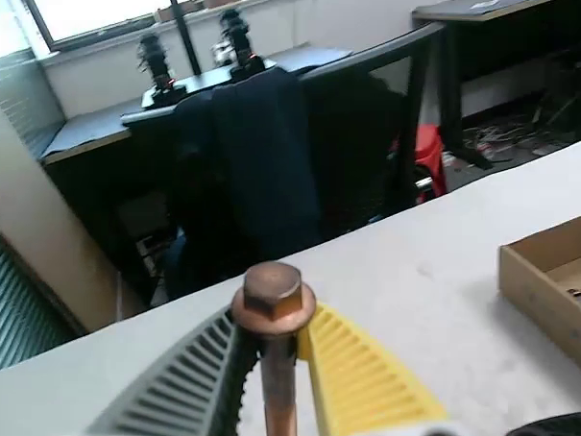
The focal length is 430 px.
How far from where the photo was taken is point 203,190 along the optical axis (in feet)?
2.034

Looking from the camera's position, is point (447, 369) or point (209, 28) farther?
point (209, 28)

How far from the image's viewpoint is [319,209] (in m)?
0.591

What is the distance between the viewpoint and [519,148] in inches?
82.88

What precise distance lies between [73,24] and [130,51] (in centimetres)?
23.6

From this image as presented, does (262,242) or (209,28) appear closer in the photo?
(262,242)

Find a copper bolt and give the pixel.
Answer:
(274, 301)

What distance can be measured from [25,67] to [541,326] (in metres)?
1.876

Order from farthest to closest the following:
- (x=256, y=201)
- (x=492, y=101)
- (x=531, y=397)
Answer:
(x=492, y=101)
(x=256, y=201)
(x=531, y=397)

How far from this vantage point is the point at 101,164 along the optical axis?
5.163 ft

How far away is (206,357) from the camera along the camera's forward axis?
0.099m

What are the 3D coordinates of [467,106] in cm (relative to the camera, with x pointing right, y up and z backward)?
(94.2, 59.6, -231.9)

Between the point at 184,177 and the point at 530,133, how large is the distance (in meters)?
2.126

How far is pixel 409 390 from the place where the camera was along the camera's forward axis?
8.9 centimetres

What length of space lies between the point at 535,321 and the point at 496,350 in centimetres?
4.3

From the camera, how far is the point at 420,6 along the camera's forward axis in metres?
2.131

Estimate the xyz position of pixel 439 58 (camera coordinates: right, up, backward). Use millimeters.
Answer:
(729, 782, -2133)

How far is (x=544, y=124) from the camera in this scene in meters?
2.223
